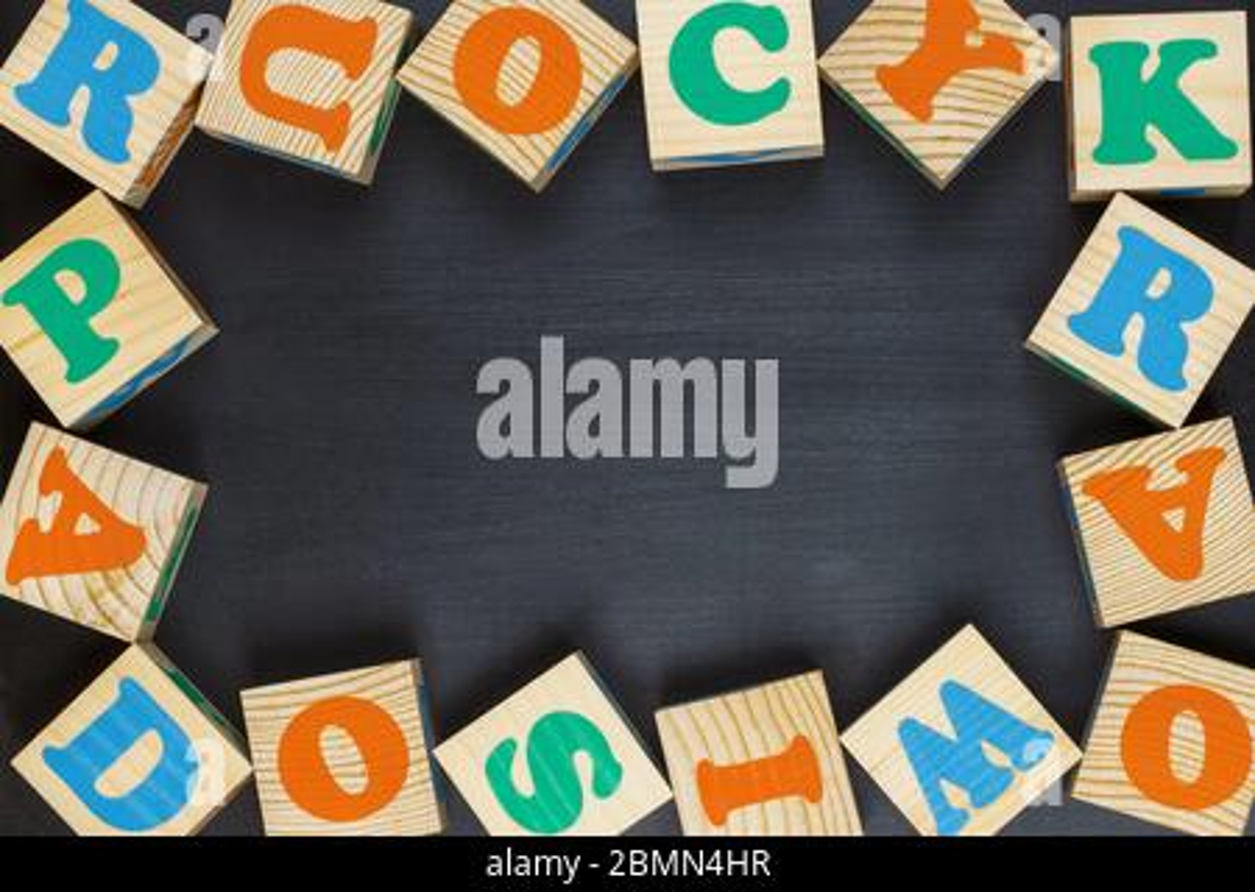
* **the square wooden cube seen at (960, 742) distance from viewpoint:** 38.6 centimeters
* **the surface at (821, 221) depth:** 39.5 centimeters
* **lens-to-surface at (439, 606) distance:** 39.9 centimeters
